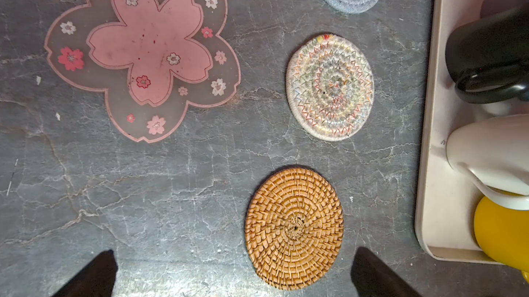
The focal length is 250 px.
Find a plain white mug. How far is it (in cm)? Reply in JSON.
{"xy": [522, 155], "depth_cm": 23.3}
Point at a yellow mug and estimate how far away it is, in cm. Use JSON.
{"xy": [527, 237], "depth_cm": 26.2}
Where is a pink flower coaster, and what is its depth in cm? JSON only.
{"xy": [138, 45], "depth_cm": 20.9}
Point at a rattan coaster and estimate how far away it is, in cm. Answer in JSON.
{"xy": [293, 231], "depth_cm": 23.9}
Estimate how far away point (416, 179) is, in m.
0.295
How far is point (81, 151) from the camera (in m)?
0.194
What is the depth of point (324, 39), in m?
0.259
